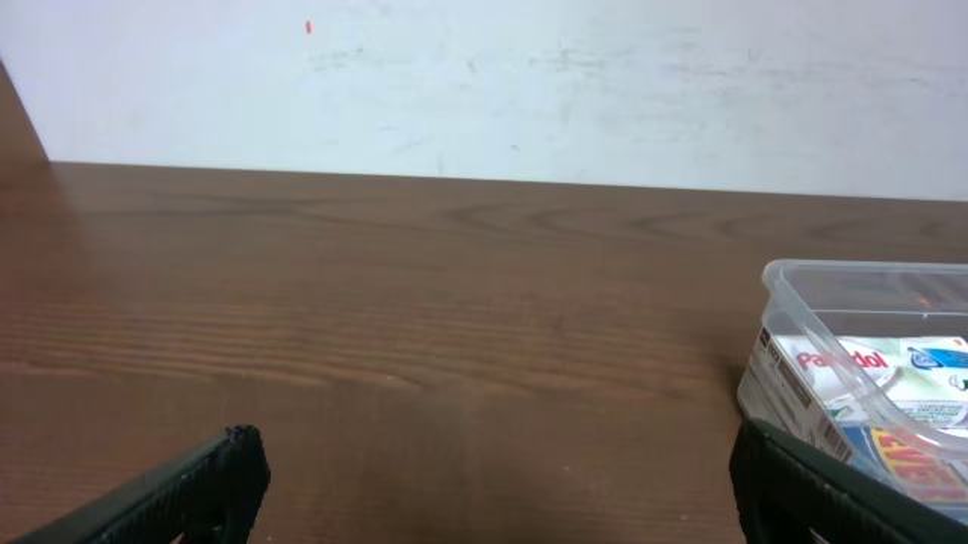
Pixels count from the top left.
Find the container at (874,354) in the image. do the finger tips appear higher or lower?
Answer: lower
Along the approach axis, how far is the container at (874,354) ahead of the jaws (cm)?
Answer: 15.6 cm
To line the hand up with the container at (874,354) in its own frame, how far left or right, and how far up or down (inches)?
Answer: right by 8.6 in / down by 3.5 in
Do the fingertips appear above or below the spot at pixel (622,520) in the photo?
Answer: above
